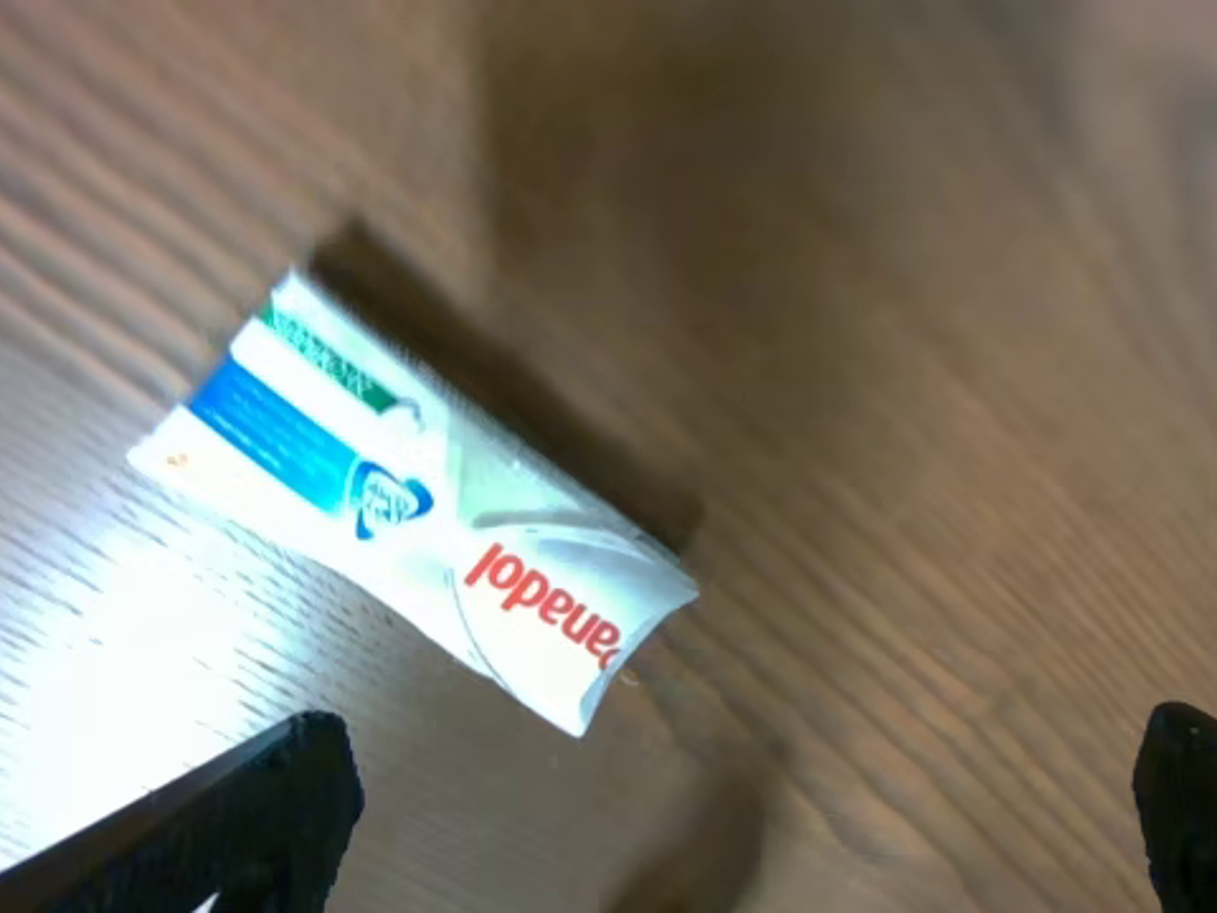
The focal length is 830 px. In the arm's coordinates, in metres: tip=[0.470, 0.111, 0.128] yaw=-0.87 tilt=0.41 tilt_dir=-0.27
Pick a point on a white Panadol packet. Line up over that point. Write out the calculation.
White Panadol packet: pixel (323, 442)
Where the gripper would land: (569, 503)
Offset right in the picture ≈ -0.051 m
Offset up in the picture ≈ 0.019 m
Picture right, in the arm's axes = (cos(yaw), sin(yaw)) = (cos(-0.87), sin(-0.87)) = (0.645, -0.764)
Picture up, in the arm's axes = (-sin(yaw), cos(yaw)) = (0.764, 0.645)
Move = offset right · picture right + offset up · picture up = -0.051 · (0.645, -0.764) + 0.019 · (0.764, 0.645) = (-0.018, 0.051) m
New position = tip + move = (0.470, 0.111) + (-0.018, 0.051) = (0.452, 0.162) m
Length of the move = √((-0.018)² + 0.051²) = 0.054 m
Already lined up (within 0.02 m)? 0.054 ≥ 0.02, so no
